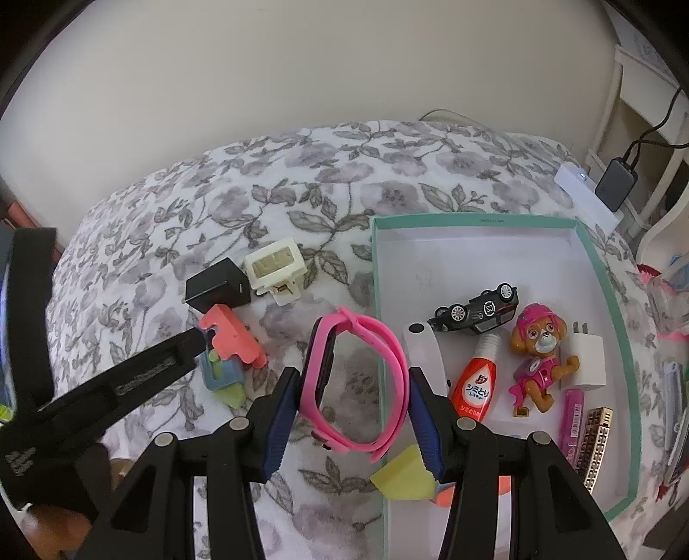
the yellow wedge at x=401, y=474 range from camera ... 12.5 cm
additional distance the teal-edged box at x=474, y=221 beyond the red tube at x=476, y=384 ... 6.1 cm
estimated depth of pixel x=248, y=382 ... 20.4 cm
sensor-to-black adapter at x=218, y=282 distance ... 20.4 cm
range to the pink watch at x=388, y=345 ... 12.2 cm
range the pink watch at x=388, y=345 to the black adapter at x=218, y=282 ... 15.7 cm
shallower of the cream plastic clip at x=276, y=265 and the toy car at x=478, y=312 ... the toy car
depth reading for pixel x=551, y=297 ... 19.4 cm
